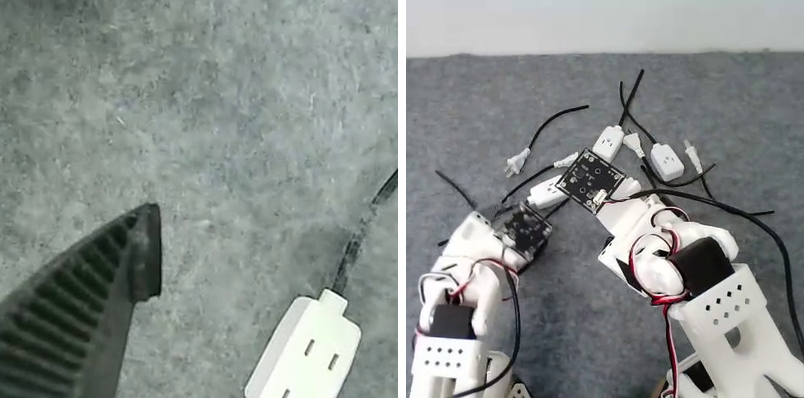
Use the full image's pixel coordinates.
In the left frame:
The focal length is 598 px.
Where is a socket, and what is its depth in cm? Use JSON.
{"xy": [305, 362], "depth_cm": 24.4}
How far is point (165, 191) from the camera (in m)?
0.256
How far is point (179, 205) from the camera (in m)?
0.257
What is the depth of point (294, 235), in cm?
26.7
